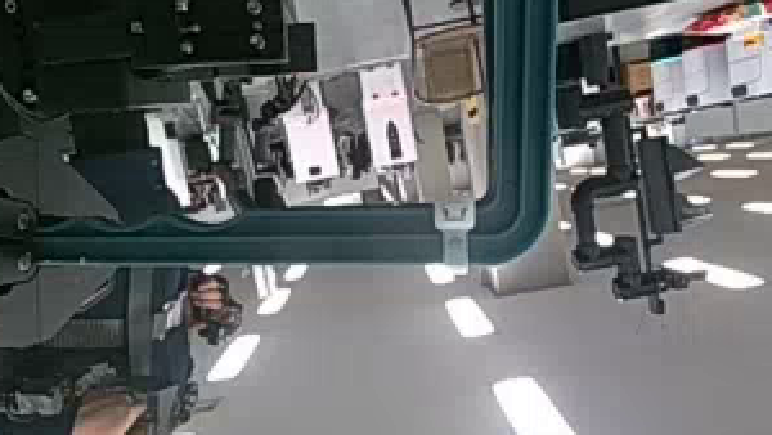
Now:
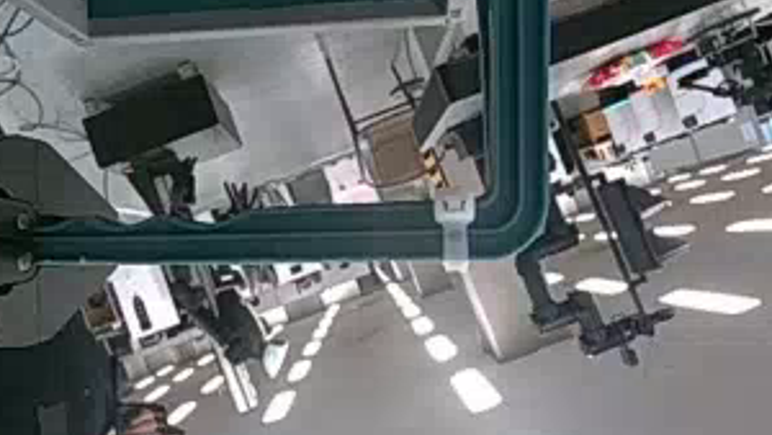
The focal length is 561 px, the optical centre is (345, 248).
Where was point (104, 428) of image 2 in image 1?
[180, 285]
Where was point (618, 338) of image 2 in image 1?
[652, 287]
